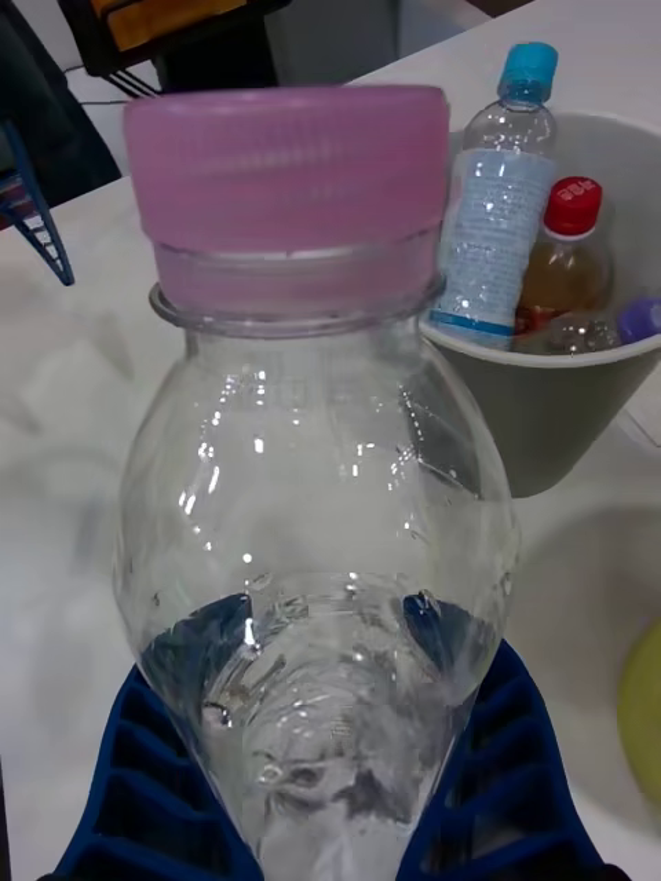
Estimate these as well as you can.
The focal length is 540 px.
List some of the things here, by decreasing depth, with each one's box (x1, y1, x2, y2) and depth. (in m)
- bottle with red cap: [516, 176, 611, 336]; 0.340 m
- bottle with blue cap: [430, 43, 558, 348]; 0.310 m

